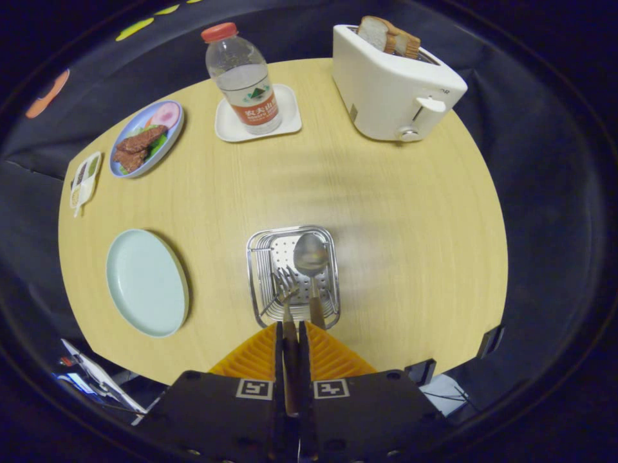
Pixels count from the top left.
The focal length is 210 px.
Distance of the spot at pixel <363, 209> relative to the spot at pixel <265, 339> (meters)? Roughly 0.221 m.
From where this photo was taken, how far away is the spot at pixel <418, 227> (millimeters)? Roughly 268 mm.
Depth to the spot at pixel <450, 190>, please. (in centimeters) Roughly 27.7 cm.
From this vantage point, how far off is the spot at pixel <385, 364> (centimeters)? Roughly 24.5 cm.
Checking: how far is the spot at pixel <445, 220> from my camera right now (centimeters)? Roughly 27.0 cm.
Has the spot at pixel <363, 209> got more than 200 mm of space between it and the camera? Yes.
